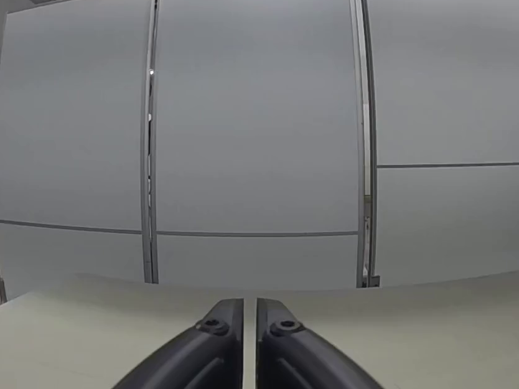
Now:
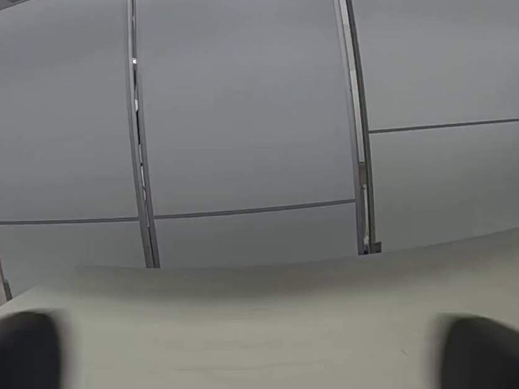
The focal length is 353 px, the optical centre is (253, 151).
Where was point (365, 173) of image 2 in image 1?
[370, 207]
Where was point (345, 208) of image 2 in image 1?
[348, 240]
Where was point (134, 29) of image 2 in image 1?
[153, 44]
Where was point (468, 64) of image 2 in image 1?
[480, 105]
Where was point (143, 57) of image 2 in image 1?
[160, 70]
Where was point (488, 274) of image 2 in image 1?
[484, 315]
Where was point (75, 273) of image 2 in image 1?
[74, 280]
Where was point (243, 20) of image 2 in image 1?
[262, 45]
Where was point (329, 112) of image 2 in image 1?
[339, 144]
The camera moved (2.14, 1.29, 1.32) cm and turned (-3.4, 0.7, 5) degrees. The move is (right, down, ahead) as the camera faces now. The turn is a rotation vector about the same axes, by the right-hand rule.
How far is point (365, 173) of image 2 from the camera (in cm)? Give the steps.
Match in image 1: (370, 207)
Lens distortion: small
Corrected for the turn = (370, 207) rotated by (3.4, -0.7, -5) degrees = (368, 175)
Shift in x = 368 - 365 = 3 px, too small to triangulate
Estimated depth ≈ 157.2 cm
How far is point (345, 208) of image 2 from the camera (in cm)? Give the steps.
Match in image 1: (348, 240)
Lens distortion: small
Corrected for the turn = (348, 240) rotated by (3.4, -0.7, -5) degrees = (349, 210)
Shift in x = 349 - 345 = 4 px, too small to triangulate
Estimated depth ≈ 157.4 cm
